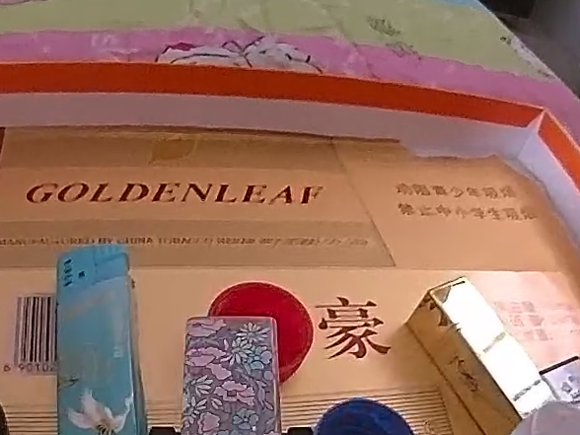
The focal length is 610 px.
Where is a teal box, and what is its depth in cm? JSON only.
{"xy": [101, 429], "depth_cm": 14.6}
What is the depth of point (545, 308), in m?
0.217
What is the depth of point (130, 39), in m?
0.314
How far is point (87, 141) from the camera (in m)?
0.242
